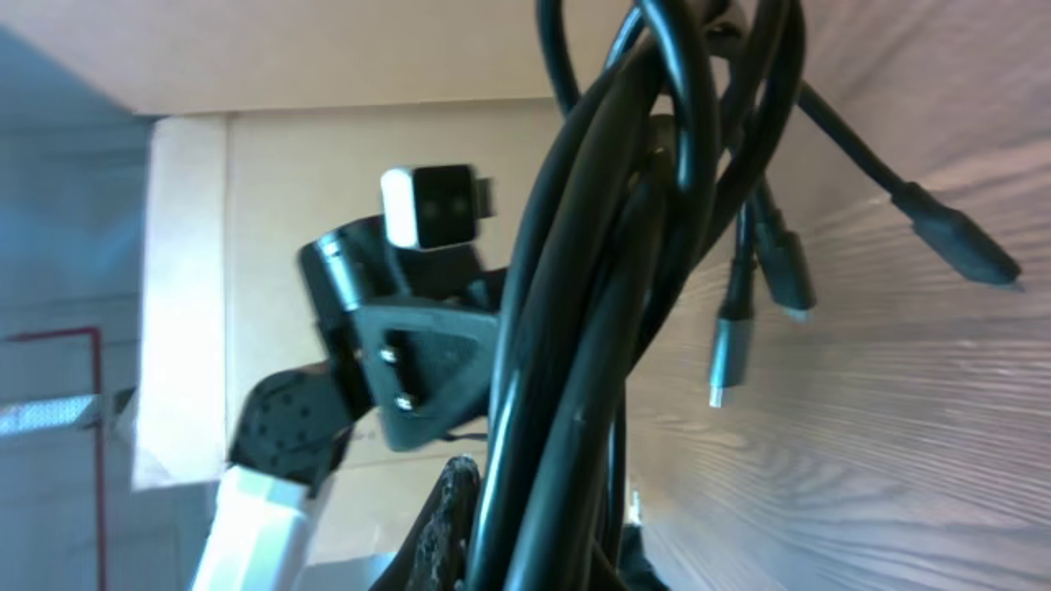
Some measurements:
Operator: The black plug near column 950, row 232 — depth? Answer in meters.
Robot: Somewhere near 0.254 meters.
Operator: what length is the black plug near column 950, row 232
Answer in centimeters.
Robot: About 6.7 centimeters.
